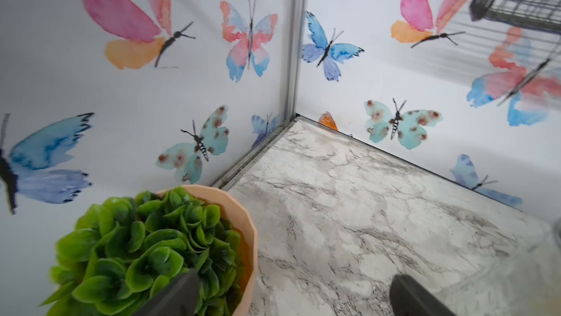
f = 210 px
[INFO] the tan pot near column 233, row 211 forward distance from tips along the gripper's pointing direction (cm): 10.5
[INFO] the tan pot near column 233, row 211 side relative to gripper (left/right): left
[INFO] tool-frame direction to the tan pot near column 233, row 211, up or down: down
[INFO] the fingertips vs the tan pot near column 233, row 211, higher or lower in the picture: lower
